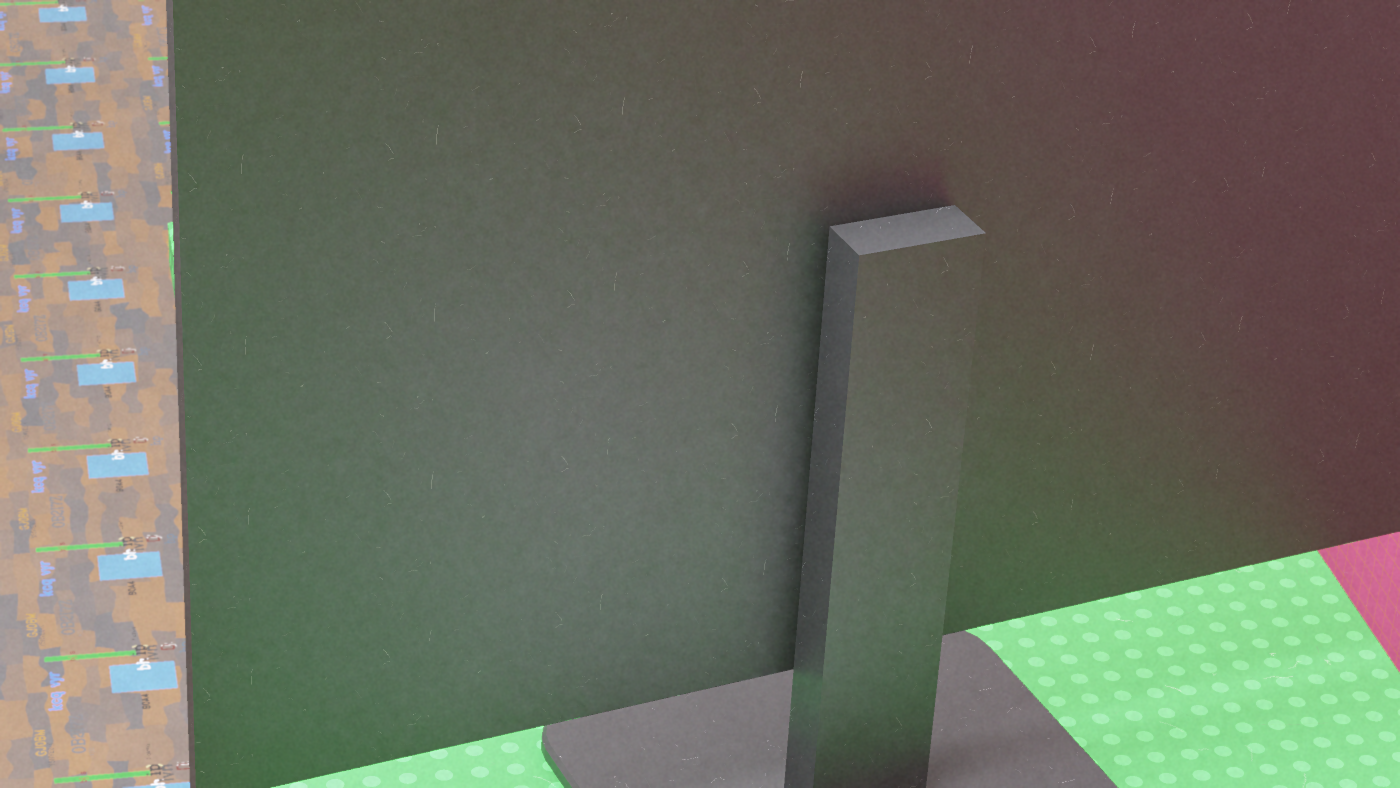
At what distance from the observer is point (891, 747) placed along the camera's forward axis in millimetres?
1398

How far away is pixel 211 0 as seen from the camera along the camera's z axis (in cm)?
112.6

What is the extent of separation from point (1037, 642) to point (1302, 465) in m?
0.159

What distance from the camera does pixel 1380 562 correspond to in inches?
80.23

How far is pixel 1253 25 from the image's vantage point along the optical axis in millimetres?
1327

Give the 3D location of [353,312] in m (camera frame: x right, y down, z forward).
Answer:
(-0.126, -0.030, 1.211)

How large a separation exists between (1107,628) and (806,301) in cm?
33.1

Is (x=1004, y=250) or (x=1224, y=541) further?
(x=1224, y=541)

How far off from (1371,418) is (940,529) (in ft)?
0.763

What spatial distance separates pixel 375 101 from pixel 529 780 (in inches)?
14.80

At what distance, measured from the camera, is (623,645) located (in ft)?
4.407

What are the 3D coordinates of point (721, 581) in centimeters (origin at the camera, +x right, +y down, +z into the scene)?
(0.9, 7.6, 134.9)

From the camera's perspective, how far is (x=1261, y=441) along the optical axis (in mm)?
1442

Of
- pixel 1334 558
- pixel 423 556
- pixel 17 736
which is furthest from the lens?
pixel 17 736

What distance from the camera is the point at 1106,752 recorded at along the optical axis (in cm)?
147.1

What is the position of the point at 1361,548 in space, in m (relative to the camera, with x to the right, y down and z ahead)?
(0.410, 0.096, 2.065)

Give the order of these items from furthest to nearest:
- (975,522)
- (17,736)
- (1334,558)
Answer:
(17,736) > (1334,558) > (975,522)

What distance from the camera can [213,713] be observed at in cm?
127.2

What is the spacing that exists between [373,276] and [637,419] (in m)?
0.136

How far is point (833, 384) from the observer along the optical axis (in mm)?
1304

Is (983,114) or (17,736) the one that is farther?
(17,736)

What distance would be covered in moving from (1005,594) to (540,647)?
21.7 centimetres

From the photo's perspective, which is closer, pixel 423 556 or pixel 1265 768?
pixel 423 556
